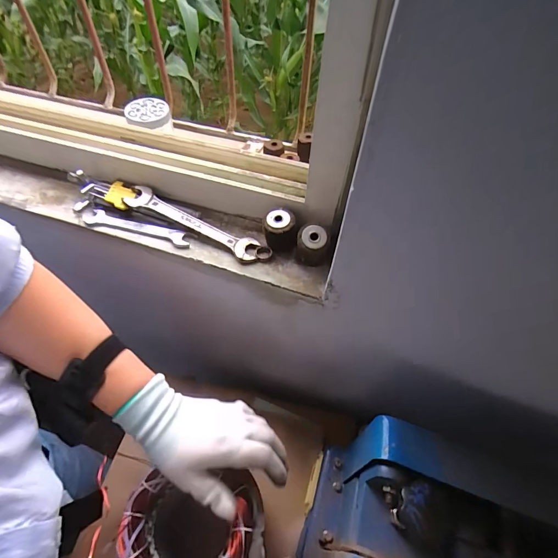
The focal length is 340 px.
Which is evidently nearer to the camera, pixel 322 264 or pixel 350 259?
pixel 322 264

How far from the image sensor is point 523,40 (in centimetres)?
32.0

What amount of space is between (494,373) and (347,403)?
225mm

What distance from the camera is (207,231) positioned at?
442 mm

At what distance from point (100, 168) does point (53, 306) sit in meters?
0.24

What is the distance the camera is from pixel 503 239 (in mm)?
454

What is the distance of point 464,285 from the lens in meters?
0.48

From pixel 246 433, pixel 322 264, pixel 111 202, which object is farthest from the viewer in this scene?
pixel 111 202

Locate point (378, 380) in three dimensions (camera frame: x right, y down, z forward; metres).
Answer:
(0.155, 0.158, 0.539)

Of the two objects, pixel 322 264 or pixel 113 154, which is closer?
pixel 322 264

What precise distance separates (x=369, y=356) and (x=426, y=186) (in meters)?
0.26

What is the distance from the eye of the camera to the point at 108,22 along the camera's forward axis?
1976 mm

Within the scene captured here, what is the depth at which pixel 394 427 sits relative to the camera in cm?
36.0

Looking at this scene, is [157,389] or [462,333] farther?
[462,333]

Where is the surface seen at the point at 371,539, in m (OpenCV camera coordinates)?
(0.096, 0.269, 0.356)

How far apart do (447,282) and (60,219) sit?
53.5 centimetres

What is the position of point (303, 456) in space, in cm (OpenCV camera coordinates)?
(4.0, 28.5, 55.6)

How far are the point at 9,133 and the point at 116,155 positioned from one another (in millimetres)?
176

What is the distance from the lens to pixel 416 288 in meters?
0.49

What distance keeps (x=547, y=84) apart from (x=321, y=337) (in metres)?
0.41

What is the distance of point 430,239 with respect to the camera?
1.486 ft

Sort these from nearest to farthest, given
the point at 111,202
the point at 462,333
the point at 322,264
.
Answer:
the point at 322,264
the point at 111,202
the point at 462,333

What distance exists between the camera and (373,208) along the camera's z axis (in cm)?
41.0
